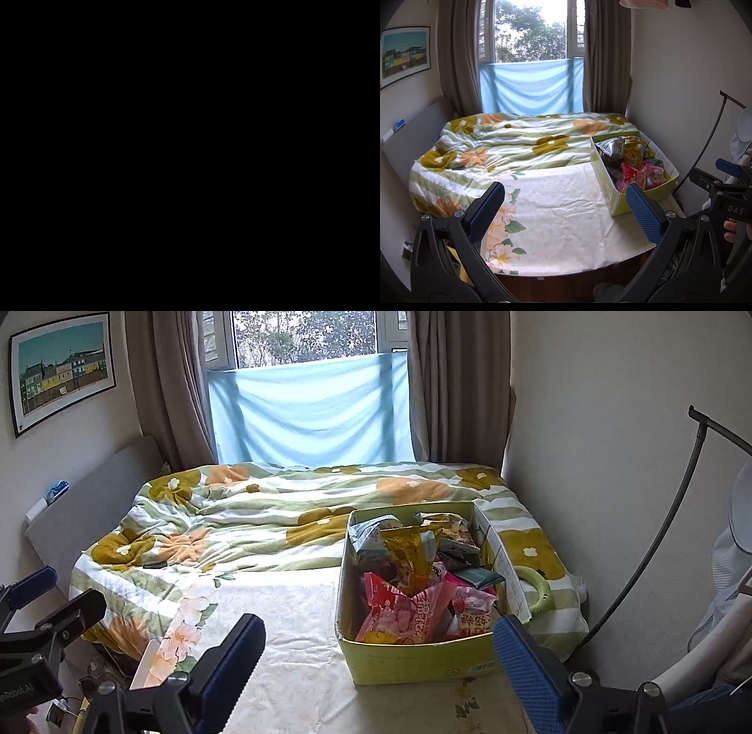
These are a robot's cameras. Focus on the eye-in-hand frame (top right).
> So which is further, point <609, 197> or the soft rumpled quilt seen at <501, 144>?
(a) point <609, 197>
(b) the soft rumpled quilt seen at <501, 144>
b
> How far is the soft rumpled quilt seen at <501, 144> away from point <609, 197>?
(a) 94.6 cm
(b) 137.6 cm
a
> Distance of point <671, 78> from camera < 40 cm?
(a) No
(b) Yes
a
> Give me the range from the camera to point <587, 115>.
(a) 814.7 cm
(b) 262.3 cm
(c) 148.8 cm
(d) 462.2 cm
c
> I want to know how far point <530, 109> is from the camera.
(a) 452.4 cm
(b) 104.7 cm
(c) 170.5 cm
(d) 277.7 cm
c
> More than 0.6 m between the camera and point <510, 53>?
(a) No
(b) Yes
b
